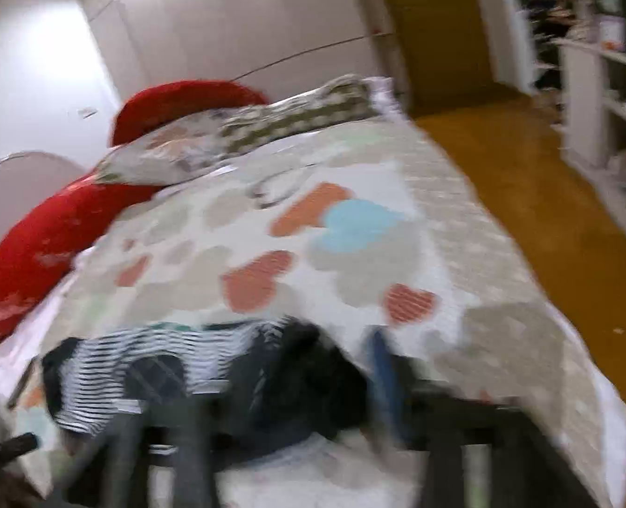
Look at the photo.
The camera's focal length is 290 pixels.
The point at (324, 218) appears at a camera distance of 345 millimeters.
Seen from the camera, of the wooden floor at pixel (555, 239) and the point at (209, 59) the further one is the point at (209, 59).
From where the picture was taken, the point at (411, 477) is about 124 millimeters away.
